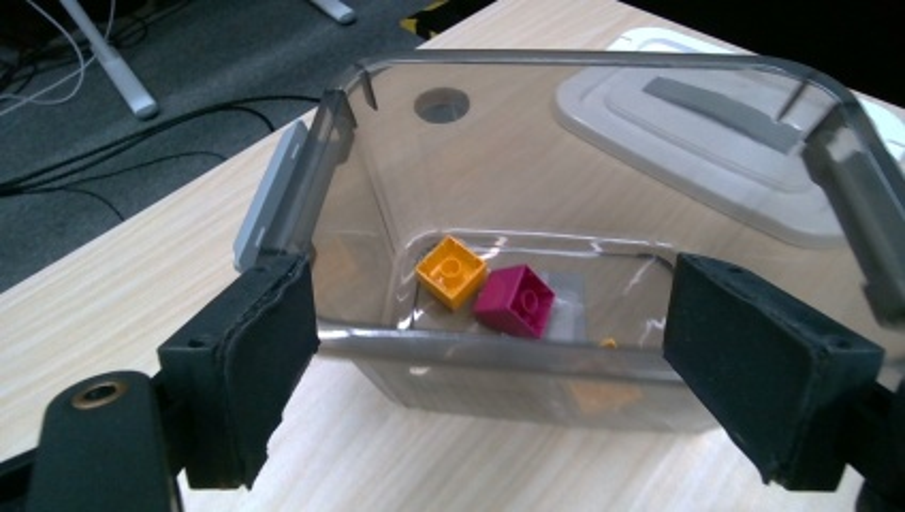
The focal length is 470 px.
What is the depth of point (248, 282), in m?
0.08
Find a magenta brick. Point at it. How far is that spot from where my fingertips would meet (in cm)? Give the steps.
Where the fingertips would meet: at (491, 286), depth: about 11.4 cm
Magenta brick: at (517, 299), depth: about 26.9 cm
Ahead = object depth - fingertip depth = 26.9 - 11.4 = 15.5 cm
Right of the fingertips: about 2.8 cm
Down from the fingertips: about 1.8 cm
Total distance = sqrt(ahead^2 + right^2 + down^2) = sqrt(15.5^2 + 2.8^2 + 1.8^2) = 15.9 cm
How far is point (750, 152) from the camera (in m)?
0.24
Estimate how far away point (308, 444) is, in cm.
25.4
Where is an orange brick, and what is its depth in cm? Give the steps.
Position in the image: (455, 269)
Edges: (431, 251), (473, 293)
Size in pixels = sqrt((473 - 431)^2 + (293 - 251)^2) = 59 px
Real size: about 3.7 cm
Depth = focal length * real size / size in pixels = 470 * 3.7 / 59 = 29.5 cm
